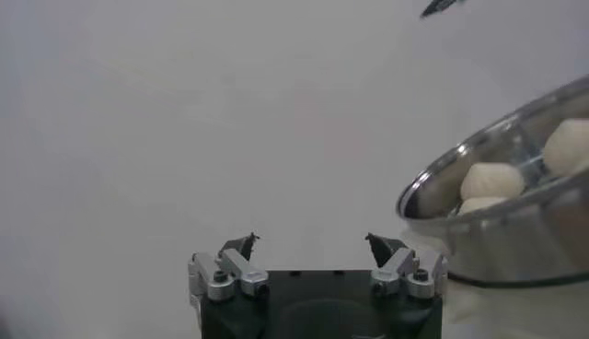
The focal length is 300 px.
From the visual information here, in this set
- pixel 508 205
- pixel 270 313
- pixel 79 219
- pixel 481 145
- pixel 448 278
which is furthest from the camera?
pixel 79 219

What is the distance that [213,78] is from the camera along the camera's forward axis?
64.3 centimetres

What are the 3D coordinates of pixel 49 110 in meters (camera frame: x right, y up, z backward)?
(-0.528, 0.129, -0.640)

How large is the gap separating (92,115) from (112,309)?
416 mm

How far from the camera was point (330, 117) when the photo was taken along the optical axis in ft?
2.116

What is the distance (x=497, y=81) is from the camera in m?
0.645

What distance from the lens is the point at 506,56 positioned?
64.6 cm

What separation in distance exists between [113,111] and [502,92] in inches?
32.88

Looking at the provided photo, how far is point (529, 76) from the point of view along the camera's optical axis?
0.645 m

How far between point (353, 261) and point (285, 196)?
0.655ft

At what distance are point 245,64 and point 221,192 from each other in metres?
0.279

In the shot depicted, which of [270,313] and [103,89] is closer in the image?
[270,313]

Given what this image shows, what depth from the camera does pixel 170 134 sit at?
0.642 m

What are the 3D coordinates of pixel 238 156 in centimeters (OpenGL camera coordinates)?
(-12.1, 3.1, -64.3)

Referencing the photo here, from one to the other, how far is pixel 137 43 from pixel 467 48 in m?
0.710

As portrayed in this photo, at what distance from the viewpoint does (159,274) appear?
2.100ft

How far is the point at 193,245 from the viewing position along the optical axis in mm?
641

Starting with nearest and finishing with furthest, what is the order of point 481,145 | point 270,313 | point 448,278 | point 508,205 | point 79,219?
point 270,313
point 508,205
point 448,278
point 481,145
point 79,219

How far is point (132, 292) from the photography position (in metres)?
0.639

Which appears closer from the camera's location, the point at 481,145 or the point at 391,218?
the point at 481,145

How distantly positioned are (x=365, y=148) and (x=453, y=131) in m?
0.191

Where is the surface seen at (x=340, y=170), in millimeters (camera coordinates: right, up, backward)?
(95, 0, -645)
